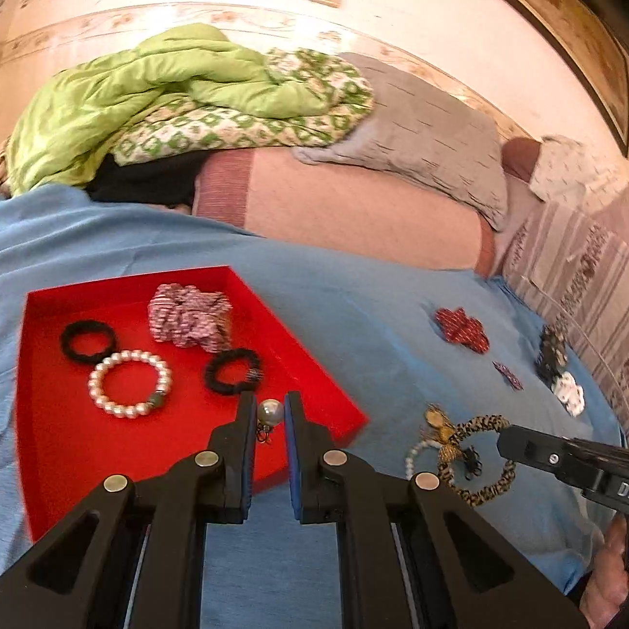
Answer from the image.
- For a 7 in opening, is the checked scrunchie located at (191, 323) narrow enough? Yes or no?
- yes
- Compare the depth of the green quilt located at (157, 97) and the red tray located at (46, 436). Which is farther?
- the green quilt
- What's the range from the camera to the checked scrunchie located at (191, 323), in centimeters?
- 25.9 cm
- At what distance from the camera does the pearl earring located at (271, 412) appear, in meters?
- 0.112 m
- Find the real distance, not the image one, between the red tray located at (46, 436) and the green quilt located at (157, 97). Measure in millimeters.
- 659 mm
